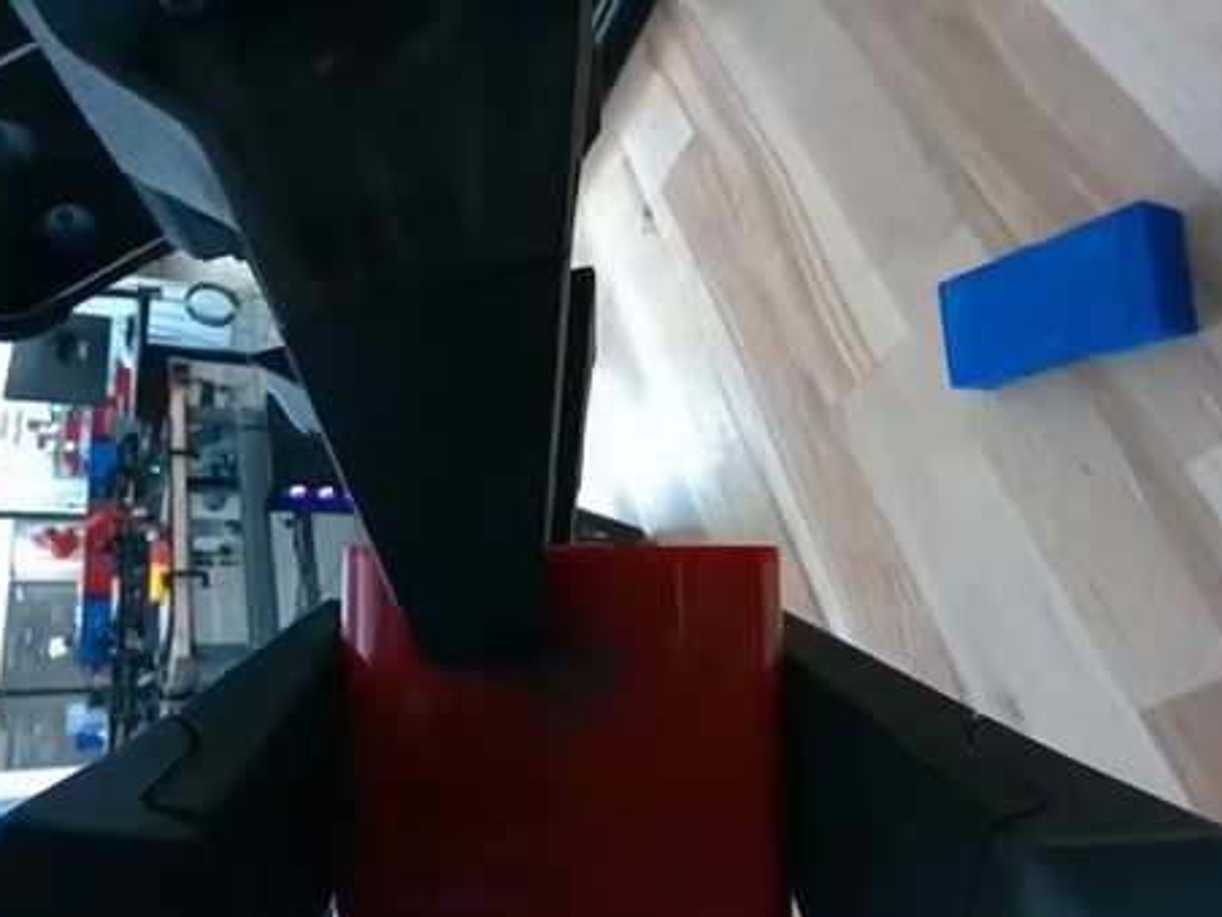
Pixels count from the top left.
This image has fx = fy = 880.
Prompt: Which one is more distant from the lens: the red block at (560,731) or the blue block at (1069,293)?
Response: The blue block.

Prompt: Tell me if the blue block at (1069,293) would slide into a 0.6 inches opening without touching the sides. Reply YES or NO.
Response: NO

